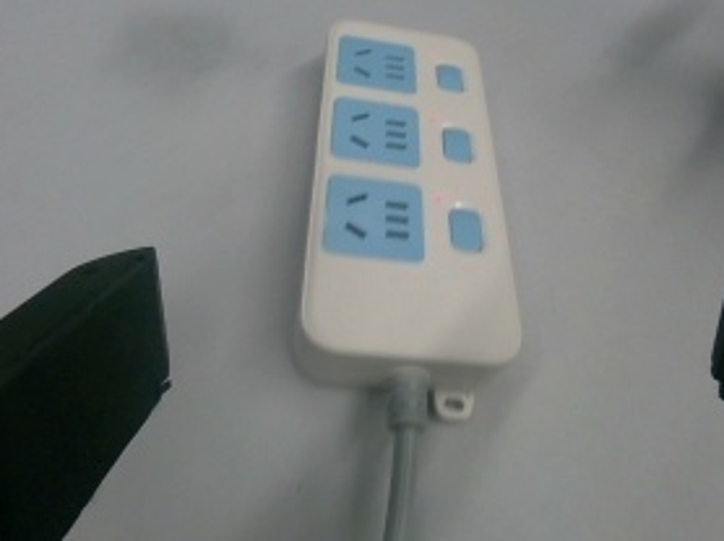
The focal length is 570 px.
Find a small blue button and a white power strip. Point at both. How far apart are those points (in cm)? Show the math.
Small blue button: at (467, 235), depth ≈ 19.9 cm
White power strip: at (410, 303), depth ≈ 17.9 cm
Offset across the image ≈ 3.0 cm
Depth offset = 19.9 - 17.9 = 2.0 cm
Total distance = √(offset across the image² + depth offset²) = √(3.0² + 2.0²) = 3.6 cm
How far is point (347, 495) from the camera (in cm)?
16.9
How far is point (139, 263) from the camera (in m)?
0.081
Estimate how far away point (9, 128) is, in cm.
22.6
